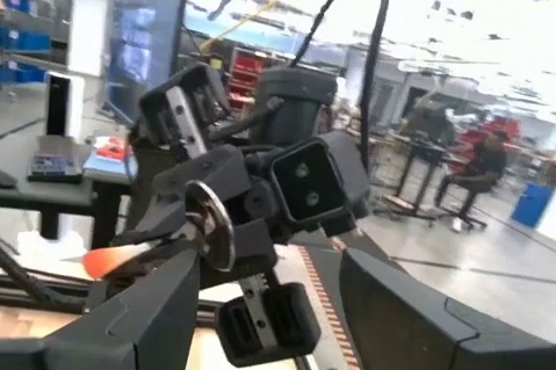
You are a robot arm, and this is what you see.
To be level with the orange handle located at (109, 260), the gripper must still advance 3 inches.
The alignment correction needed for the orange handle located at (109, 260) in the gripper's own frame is 3 inches left and 2 inches down.
